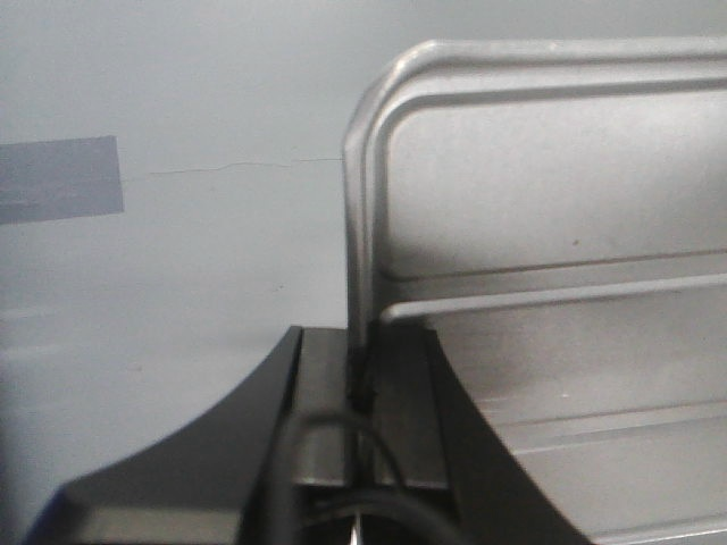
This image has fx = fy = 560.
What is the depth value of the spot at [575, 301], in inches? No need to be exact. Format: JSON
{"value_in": 5}
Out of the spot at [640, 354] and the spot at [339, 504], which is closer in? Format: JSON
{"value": "spot at [339, 504]"}
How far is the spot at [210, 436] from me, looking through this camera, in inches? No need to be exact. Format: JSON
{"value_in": 3}
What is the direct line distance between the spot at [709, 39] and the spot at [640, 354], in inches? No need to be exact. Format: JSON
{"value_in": 3}
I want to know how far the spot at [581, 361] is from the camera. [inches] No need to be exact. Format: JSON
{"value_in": 6}
